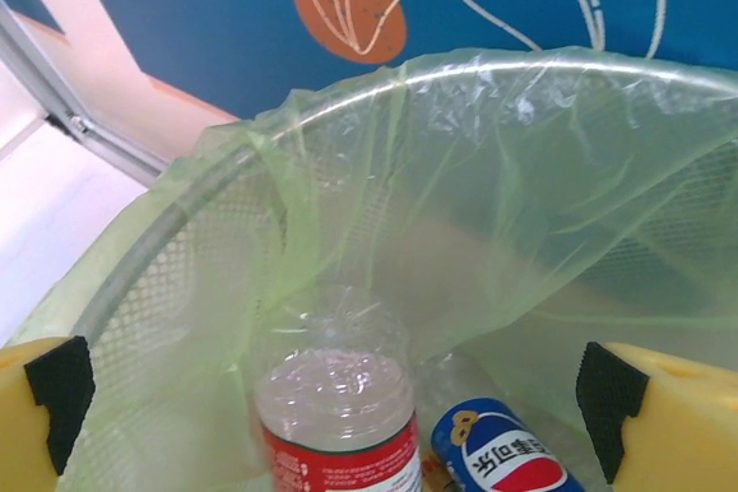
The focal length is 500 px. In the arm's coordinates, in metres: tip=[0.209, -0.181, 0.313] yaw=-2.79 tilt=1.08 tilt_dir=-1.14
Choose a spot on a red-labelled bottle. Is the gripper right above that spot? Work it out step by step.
Red-labelled bottle: at (337, 435)
Going straight down, the gripper lands at: (373, 446)
Offset right in the image ≈ -0.013 m
Offset up in the image ≈ 0.003 m
Image right, in the arm's axes = (cos(yaw), sin(yaw)) = (cos(-2.79), sin(-2.79)) = (-0.939, -0.344)
Image up, in the arm's axes = (-sin(yaw), cos(yaw)) = (0.344, -0.939)
Move = offset right × image right + offset up × image up = -0.013 × (-0.939, -0.344) + 0.003 × (0.344, -0.939) = (0.013, 0.002) m
Target = tip + move = (0.209, -0.181) + (0.013, 0.002) = (0.222, -0.179) m
Distance to move = √(0.013² + 0.002²) = 0.013 m
Lined up (within 0.02 m)? 0.013 < 0.02, so yes
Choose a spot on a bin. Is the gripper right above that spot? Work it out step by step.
Bin: at (534, 73)
Going straight down, the gripper lands at: (373, 446)
Offset right in the image ≈ 0.062 m
Offset up in the image ≈ 0.096 m
Image right, in the arm's axes = (cos(yaw), sin(yaw)) = (cos(-2.79), sin(-2.79)) = (-0.939, -0.344)
Image up, in the arm's axes = (-sin(yaw), cos(yaw)) = (0.344, -0.939)
Move = offset right × image right + offset up × image up = 0.062 × (-0.939, -0.344) + 0.096 × (0.344, -0.939) = (-0.025, -0.111) m
Target = tip + move = (0.209, -0.181) + (-0.025, -0.111) = (0.184, -0.292) m
Distance to move = √((-0.025)² + (-0.111)²) = 0.114 m
Lined up (within 0.02 m)? 0.114 ≥ 0.02, so no
